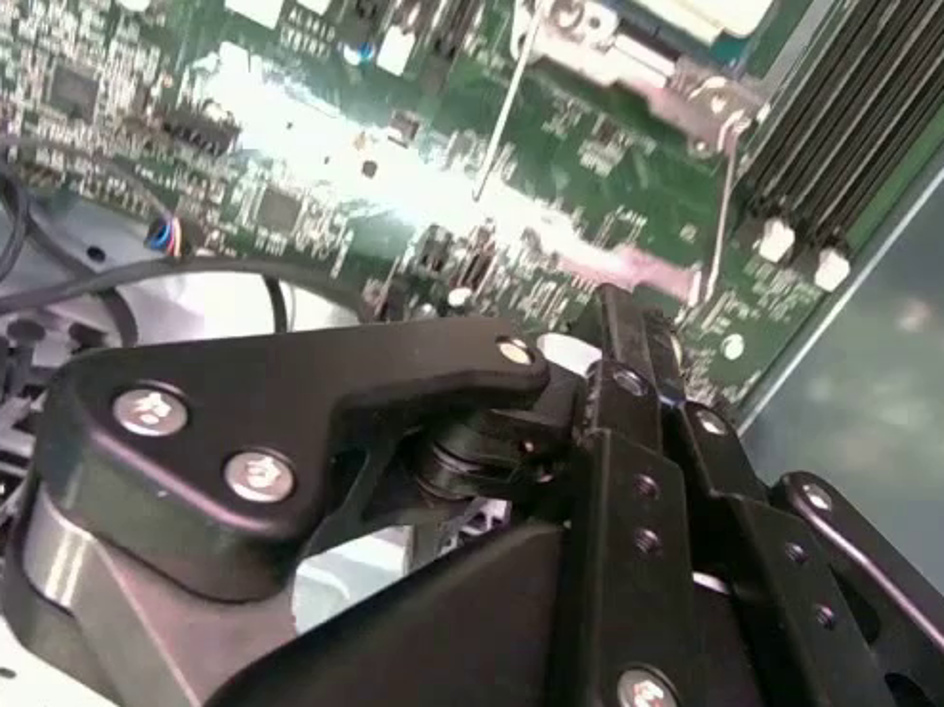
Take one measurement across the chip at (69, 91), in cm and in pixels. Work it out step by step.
Physical span ≈ 1.2 cm
Opposite edges: (50, 87), (96, 98)
Span in the image = √((96 − 50)² + (98 − 87)²) = 47 px
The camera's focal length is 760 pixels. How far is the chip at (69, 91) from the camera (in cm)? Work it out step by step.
Depth = focal length × physical span ÷ span in the image = 760 × 1.2 ÷ 47 = 19.4 cm
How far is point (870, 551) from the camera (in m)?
0.11
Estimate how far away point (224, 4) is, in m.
0.19
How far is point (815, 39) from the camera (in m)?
0.20
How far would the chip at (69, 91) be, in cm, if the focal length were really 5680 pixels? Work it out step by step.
Depth = focal length × physical span ÷ span in the image = 5680 × 1.2 ÷ 47 = 145.0 cm
